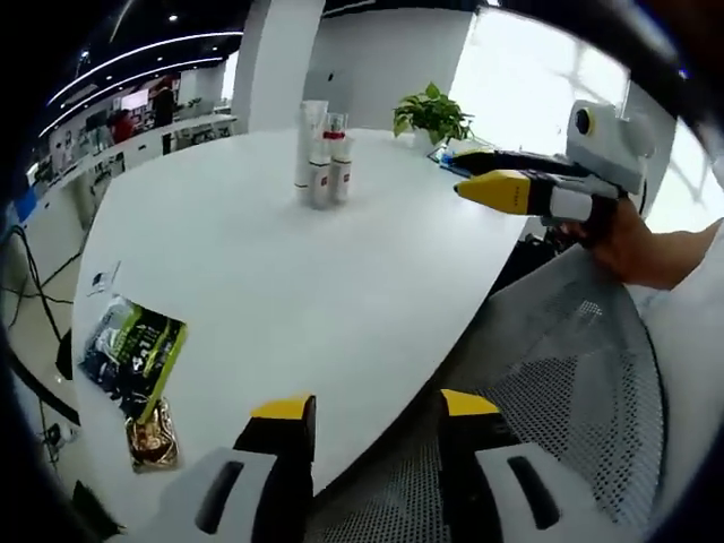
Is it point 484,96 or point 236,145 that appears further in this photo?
point 484,96

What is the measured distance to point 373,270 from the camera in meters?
0.302

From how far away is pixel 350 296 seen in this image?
26.2 cm

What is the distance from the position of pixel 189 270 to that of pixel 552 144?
2.679 meters

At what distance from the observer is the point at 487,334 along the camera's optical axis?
0.253 meters

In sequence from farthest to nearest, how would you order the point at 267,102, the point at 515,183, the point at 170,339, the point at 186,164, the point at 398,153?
1. the point at 267,102
2. the point at 398,153
3. the point at 186,164
4. the point at 170,339
5. the point at 515,183

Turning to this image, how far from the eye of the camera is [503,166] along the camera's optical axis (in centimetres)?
17.6

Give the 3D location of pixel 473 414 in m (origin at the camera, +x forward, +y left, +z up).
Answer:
(0.081, -0.041, -0.052)

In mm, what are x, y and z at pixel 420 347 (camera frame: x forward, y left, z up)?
(233, -48, -61)

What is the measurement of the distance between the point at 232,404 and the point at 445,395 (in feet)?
0.523

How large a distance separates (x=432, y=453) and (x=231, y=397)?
0.548 feet

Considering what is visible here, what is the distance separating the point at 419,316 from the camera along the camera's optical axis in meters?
0.263

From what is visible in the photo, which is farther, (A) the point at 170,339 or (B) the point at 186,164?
(B) the point at 186,164

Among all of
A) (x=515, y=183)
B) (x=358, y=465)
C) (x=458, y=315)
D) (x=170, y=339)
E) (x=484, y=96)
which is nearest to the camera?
(x=515, y=183)

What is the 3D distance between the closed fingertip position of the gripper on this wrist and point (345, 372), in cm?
7.9

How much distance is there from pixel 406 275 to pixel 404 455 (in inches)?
8.49

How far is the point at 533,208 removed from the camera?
5.05 inches

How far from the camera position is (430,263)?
1.128 feet

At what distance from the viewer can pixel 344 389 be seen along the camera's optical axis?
18.6cm

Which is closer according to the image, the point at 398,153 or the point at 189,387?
the point at 189,387

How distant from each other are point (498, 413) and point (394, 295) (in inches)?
8.08

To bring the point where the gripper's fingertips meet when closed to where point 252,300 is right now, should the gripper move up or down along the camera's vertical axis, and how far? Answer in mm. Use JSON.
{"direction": "up", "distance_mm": 37}

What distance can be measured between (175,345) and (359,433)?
0.185 m

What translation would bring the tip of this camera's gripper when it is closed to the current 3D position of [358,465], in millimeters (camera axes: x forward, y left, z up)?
(20, 9, -84)

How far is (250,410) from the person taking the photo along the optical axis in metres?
0.152

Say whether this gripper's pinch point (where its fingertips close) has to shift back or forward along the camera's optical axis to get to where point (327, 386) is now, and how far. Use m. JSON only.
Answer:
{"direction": "forward", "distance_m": 0.060}

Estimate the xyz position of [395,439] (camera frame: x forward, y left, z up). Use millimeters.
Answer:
(168, -18, -125)
